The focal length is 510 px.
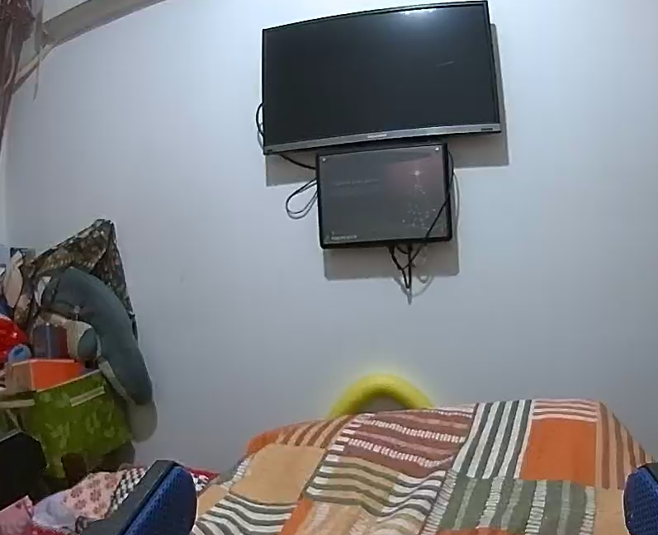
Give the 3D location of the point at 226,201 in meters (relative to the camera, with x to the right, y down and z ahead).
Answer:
(-0.344, -0.224, 1.676)

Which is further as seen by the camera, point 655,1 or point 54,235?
point 54,235

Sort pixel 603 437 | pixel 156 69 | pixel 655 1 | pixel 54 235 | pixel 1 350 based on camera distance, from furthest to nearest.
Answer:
1. pixel 54 235
2. pixel 156 69
3. pixel 1 350
4. pixel 655 1
5. pixel 603 437

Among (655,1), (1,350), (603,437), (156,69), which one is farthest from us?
(156,69)

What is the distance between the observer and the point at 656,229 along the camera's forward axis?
51.23 inches

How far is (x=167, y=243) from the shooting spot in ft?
5.721

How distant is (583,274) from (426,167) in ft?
1.838

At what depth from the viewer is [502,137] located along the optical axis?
142.7 centimetres

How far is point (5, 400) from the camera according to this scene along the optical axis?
1.412 m

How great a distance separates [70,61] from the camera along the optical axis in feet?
6.164

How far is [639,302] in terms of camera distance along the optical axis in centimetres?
132.3

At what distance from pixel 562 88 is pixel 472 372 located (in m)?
0.920

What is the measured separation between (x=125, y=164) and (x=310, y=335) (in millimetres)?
952

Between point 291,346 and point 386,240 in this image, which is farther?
point 291,346

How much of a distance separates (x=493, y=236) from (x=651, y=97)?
2.267 feet

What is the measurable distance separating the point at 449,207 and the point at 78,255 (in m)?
1.291

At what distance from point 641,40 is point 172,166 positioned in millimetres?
1617

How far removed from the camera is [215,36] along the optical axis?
1.677m

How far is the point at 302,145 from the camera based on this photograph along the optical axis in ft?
4.985

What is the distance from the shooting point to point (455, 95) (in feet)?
4.574

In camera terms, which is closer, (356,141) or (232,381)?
(356,141)

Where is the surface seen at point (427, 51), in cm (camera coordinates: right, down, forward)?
(27.0, -65.1, 141.1)

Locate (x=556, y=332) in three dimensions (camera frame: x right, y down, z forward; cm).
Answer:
(67.2, 18.5, 139.8)
